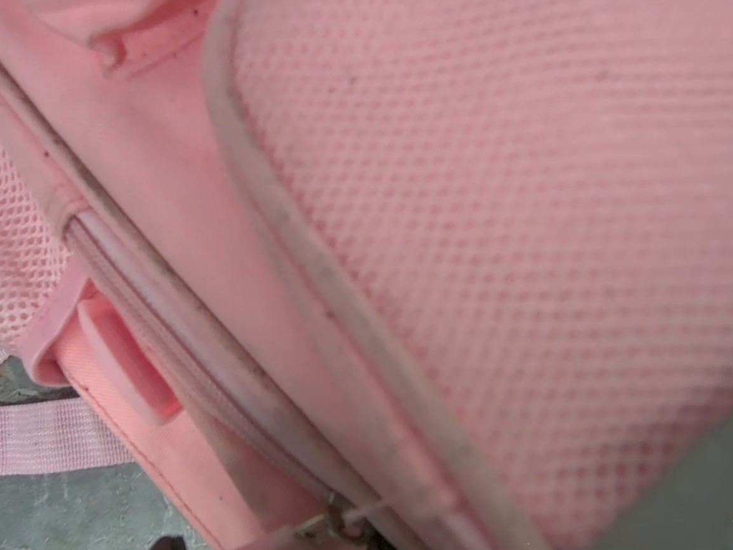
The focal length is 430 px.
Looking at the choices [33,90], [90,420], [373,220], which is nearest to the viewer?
[373,220]

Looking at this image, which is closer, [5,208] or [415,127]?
[415,127]

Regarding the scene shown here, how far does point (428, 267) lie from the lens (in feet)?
0.213

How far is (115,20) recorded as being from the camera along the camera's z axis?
7.8 cm

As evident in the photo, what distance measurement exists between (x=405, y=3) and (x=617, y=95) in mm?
34

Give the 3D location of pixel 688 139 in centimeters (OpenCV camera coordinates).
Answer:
(4.5, -1.8, 7.5)

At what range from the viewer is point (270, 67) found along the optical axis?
6.8 centimetres

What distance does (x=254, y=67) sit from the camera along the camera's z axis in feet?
0.221

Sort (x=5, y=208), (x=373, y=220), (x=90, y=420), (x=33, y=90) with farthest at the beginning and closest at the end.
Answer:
(x=90, y=420), (x=5, y=208), (x=33, y=90), (x=373, y=220)

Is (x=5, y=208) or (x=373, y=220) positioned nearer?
(x=373, y=220)

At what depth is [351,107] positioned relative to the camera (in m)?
0.068

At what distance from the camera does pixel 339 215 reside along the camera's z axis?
2.53 inches

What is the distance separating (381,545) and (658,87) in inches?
3.31

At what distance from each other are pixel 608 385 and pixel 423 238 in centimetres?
3.1

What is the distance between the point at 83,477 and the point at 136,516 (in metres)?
0.026

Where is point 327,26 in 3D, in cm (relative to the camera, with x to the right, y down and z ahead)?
(-0.7, -3.7, 7.0)

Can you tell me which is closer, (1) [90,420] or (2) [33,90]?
(2) [33,90]

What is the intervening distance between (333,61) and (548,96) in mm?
33

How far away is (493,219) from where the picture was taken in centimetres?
6.8

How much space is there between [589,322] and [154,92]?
87 millimetres

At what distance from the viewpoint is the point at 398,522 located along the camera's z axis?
72 mm

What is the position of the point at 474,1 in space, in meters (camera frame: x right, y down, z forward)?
(0.016, -0.040, 0.076)

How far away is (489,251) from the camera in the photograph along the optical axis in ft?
0.219
